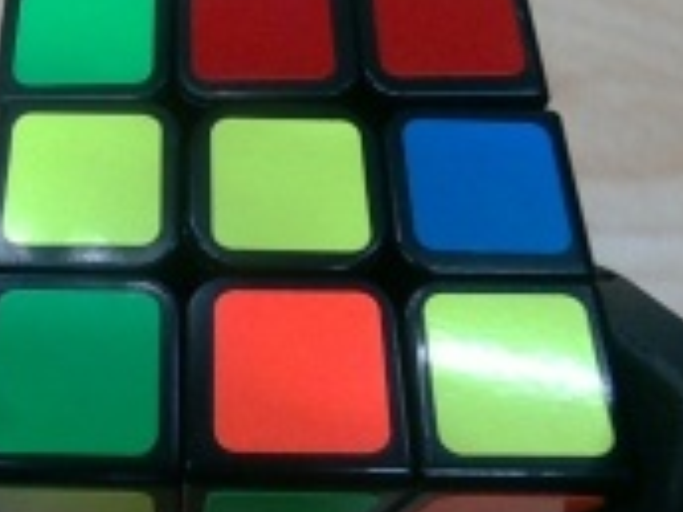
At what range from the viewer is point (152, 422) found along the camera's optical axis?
6.7cm

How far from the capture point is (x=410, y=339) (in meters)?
0.074

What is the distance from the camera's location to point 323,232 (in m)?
0.077

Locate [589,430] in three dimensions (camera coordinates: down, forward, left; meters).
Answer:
(0.014, 0.075, -0.020)

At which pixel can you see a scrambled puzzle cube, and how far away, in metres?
(287,232), 0.076 metres

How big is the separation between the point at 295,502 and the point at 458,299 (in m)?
0.022

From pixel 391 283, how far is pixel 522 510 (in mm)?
22

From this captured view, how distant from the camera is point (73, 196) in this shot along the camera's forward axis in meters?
0.074

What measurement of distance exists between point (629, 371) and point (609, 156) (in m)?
0.106

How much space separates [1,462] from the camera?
6.5 cm

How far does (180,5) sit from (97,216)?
0.079ft

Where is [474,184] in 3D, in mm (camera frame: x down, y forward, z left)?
(-6, 81, -11)

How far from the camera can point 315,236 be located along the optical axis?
0.250ft

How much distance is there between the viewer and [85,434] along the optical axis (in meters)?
0.066

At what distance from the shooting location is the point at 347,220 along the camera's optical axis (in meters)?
0.078
